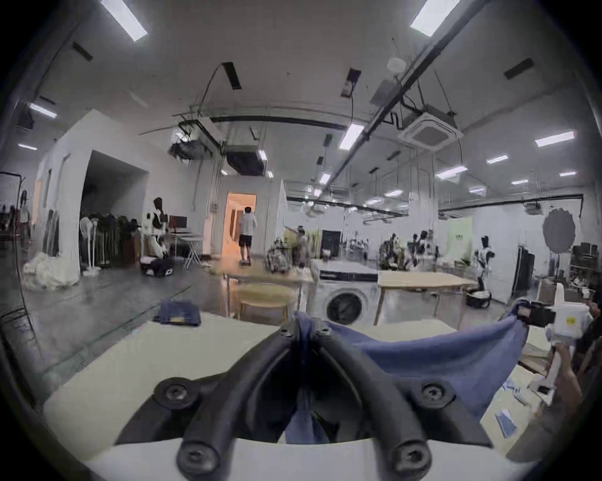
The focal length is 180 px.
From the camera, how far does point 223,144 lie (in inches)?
206.64

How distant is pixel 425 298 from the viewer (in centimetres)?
334.4

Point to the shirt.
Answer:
[439,351]

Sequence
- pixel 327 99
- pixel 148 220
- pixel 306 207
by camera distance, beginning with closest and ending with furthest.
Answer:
pixel 148 220 < pixel 327 99 < pixel 306 207

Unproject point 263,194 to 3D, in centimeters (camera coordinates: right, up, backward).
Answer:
(-140.2, 170.4, -635.0)

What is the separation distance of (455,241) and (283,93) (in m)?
6.75

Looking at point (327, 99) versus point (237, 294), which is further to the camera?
point (327, 99)

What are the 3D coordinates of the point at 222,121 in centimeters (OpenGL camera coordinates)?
(-189.0, 288.5, -338.9)

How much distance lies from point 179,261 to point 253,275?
416.3 centimetres

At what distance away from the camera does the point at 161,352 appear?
1.663 feet

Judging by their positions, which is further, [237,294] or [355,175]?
[355,175]

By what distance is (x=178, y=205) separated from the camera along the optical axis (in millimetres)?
4854

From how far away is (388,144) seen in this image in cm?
621.8

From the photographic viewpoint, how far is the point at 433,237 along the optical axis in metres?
5.80

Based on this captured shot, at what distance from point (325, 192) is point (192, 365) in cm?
905.1

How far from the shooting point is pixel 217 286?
3.17 metres

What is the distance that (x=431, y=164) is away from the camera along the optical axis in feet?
18.66

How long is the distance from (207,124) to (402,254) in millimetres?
7687

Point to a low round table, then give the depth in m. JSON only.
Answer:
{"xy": [264, 295], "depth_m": 1.851}
